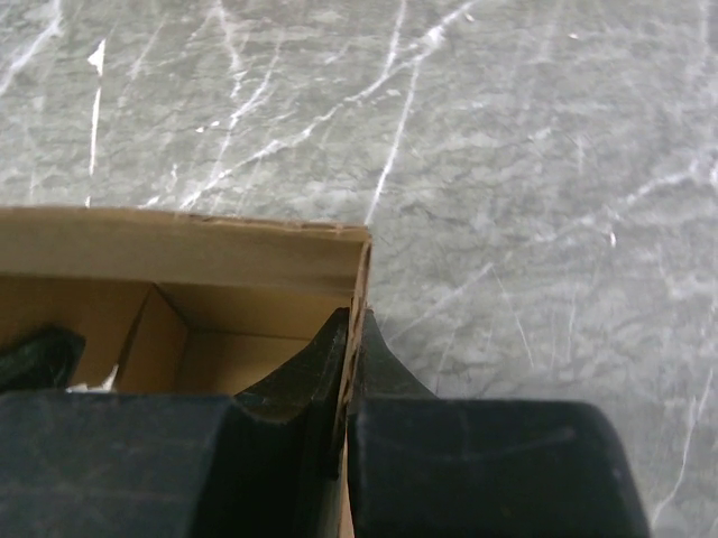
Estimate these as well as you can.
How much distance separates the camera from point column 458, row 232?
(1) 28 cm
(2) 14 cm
(1) 28 cm

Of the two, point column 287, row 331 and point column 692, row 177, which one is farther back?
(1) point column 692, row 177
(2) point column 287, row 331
(1) point column 692, row 177

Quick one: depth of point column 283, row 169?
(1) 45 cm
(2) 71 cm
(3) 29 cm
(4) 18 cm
(3) 29 cm

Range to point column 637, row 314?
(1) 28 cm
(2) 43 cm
(1) 28 cm

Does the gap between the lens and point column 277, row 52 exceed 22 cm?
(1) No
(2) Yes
(2) Yes

